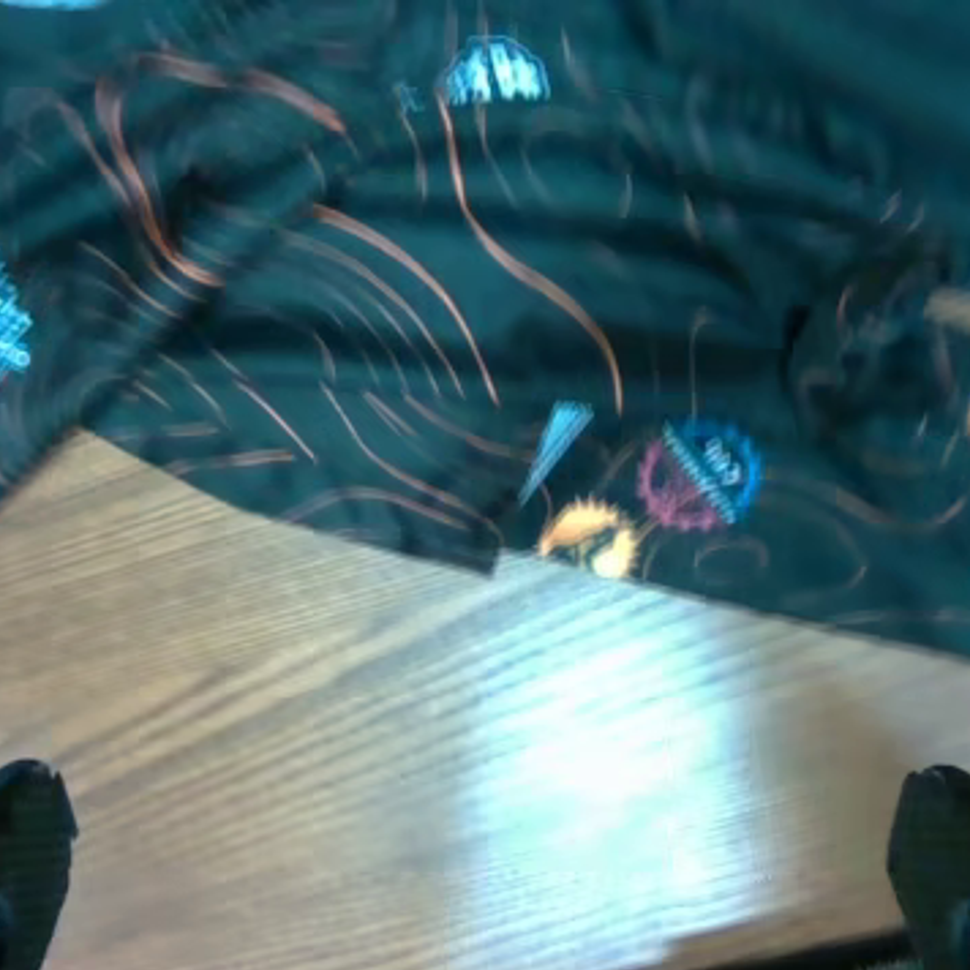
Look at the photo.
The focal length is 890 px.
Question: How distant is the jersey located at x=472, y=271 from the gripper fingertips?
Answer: 9.6 in

